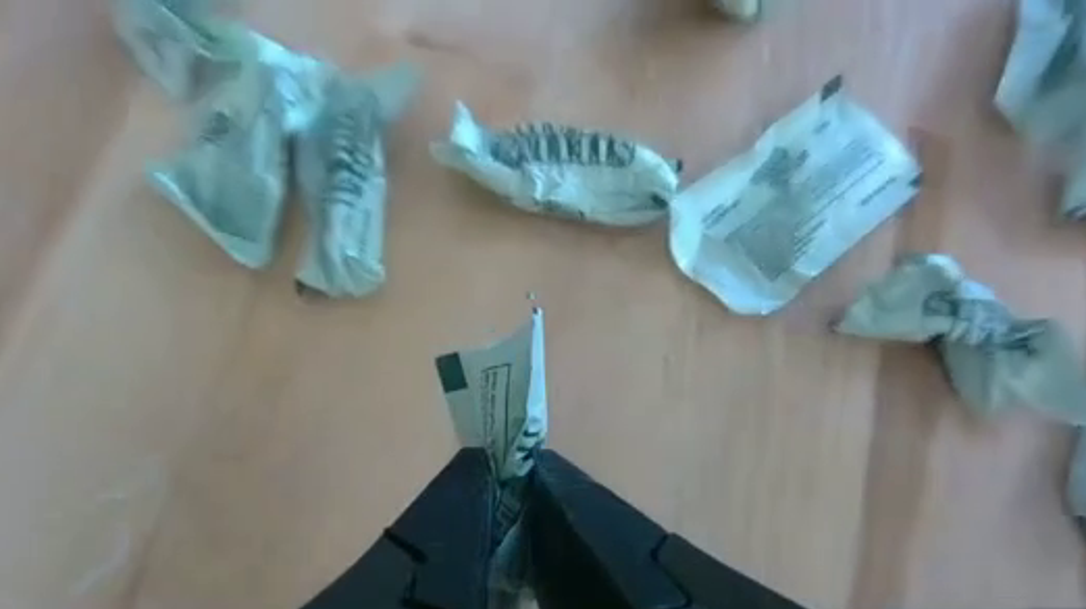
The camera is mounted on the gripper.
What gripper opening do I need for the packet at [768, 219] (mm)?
About 31 millimeters

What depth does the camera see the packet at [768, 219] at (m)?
About 0.148 meters

